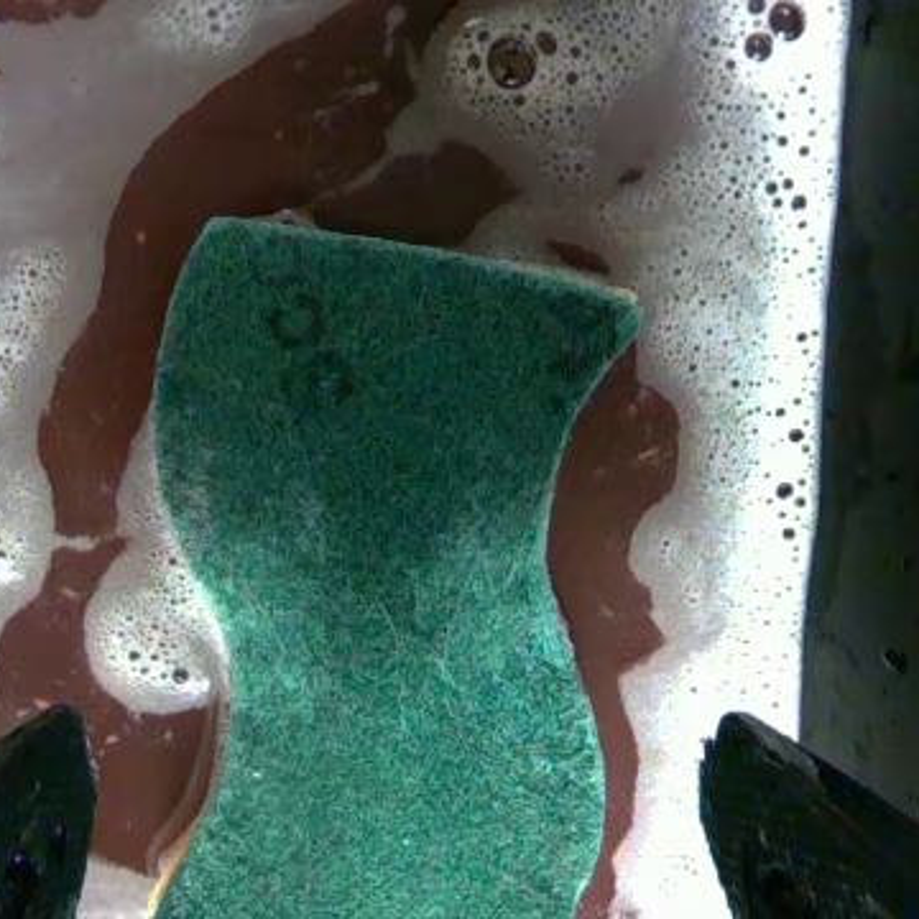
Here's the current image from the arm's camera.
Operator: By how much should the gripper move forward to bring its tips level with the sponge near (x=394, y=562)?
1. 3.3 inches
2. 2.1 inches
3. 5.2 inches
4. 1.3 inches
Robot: 4
